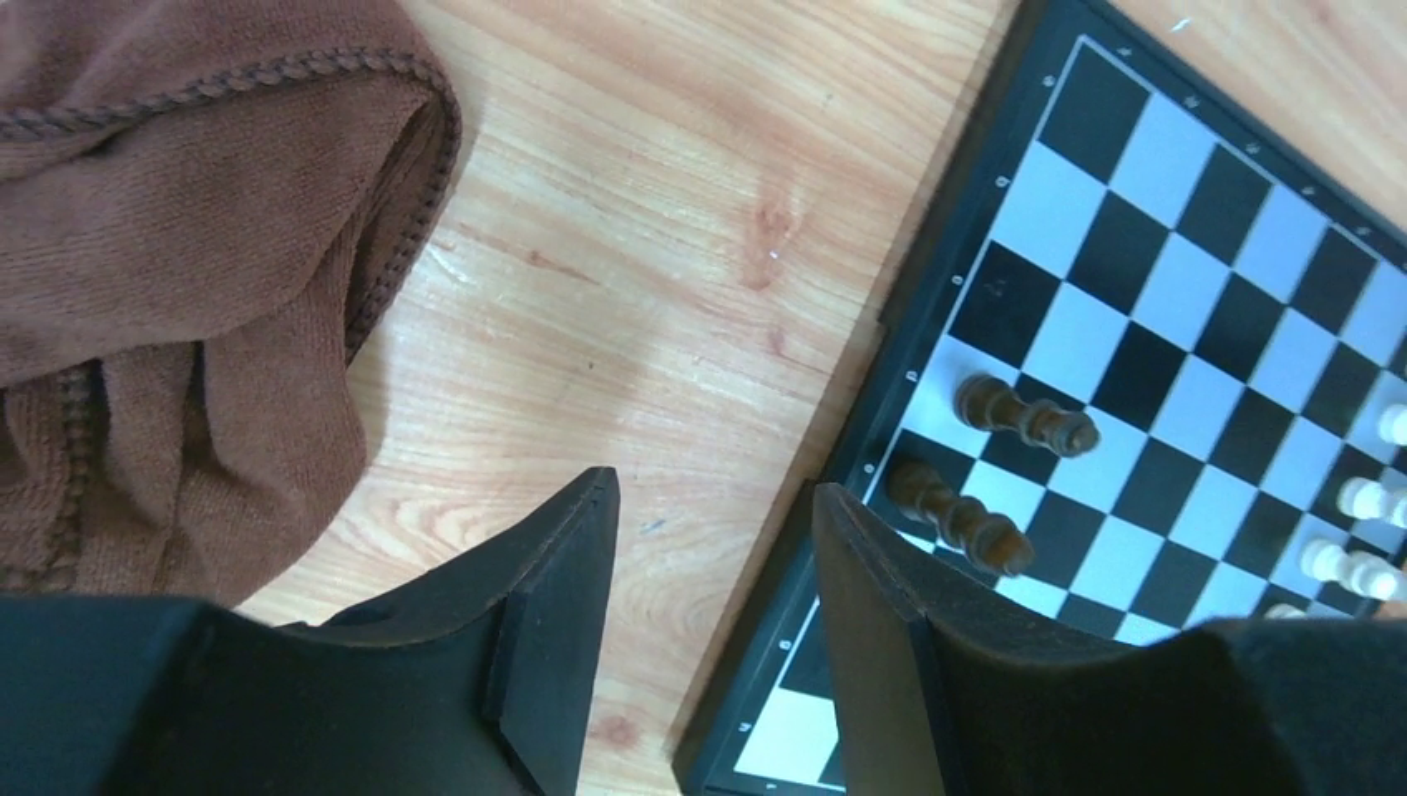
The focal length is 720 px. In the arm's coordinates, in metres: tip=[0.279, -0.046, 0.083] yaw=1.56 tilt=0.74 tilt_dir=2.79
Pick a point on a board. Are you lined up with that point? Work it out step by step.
Board: at (1155, 274)
Where the gripper would land if lowered vertically: (647, 423)
Gap right in the image: about 0.166 m
Gap up in the image: about 0.048 m
Image right, in the arm's axes = (cos(yaw), sin(yaw)) = (cos(1.56), sin(1.56)) = (0.011, 1.000)
Image up, in the arm's axes = (-sin(yaw), cos(yaw)) = (-1.000, 0.011)
Move = gap right * image right + gap up * image up = 0.166 * (0.011, 1.000) + 0.048 * (-1.000, 0.011) = (-0.046, 0.167) m
New position = tip + move = (0.279, -0.046) + (-0.046, 0.167) = (0.233, 0.121) m
Distance to move = sqrt((-0.046)^2 + 0.167^2) = 0.173 m
Lined up (within 0.02 m)? 0.173 >= 0.02, so no
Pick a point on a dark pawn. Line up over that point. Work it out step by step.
Dark pawn: at (1057, 430)
Where the gripper would land if lowered vertically: (647, 423)
Gap right in the image: about 0.097 m
Gap up in the image: about 0.006 m
Image right, in the arm's axes = (cos(yaw), sin(yaw)) = (cos(1.56), sin(1.56)) = (0.011, 1.000)
Image up, in the arm's axes = (-sin(yaw), cos(yaw)) = (-1.000, 0.011)
Move = gap right * image right + gap up * image up = 0.097 * (0.011, 1.000) + 0.006 * (-1.000, 0.011) = (-0.005, 0.097) m
New position = tip + move = (0.279, -0.046) + (-0.005, 0.097) = (0.274, 0.051) m
Distance to move = sqrt((-0.005)^2 + 0.097^2) = 0.097 m
Lined up before the move (within 0.02 m)? 0.097 >= 0.02, so no
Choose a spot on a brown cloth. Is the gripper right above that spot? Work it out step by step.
Brown cloth: at (231, 128)
Where the gripper would land if lowered vertically: (647, 423)
Gap right in the image: about -0.091 m
Gap up in the image: about 0.071 m
Image right, in the arm's axes = (cos(yaw), sin(yaw)) = (cos(1.56), sin(1.56)) = (0.011, 1.000)
Image up, in the arm's axes = (-sin(yaw), cos(yaw)) = (-1.000, 0.011)
Move = gap right * image right + gap up * image up = -0.091 * (0.011, 1.000) + 0.071 * (-1.000, 0.011) = (-0.072, -0.090) m
New position = tip + move = (0.279, -0.046) + (-0.072, -0.090) = (0.207, -0.136) m
Distance to move = sqrt((-0.072)^2 + (-0.090)^2) = 0.115 m
Lined up (within 0.02 m)? 0.115 >= 0.02, so no
